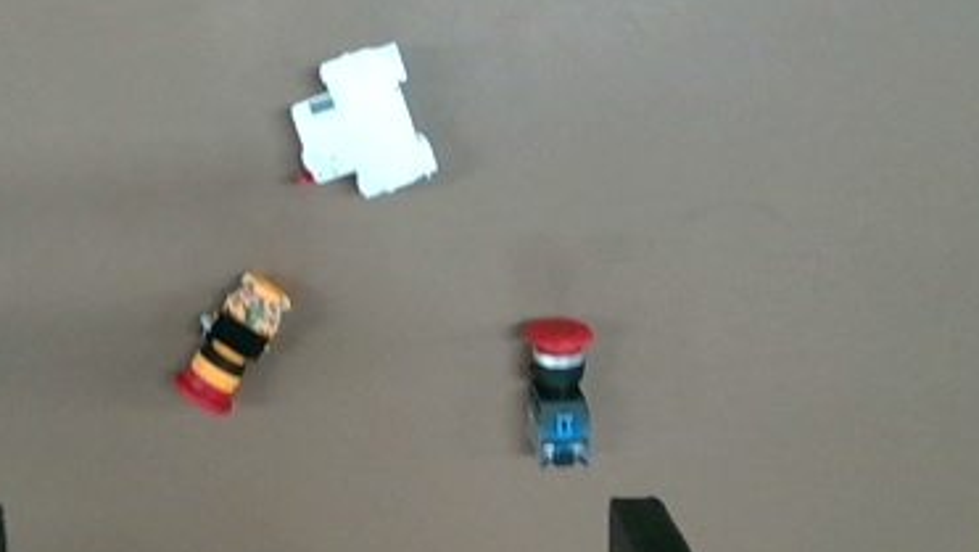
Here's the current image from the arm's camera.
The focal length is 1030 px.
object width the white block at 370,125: 6.3 cm
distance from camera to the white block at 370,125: 55.8 cm
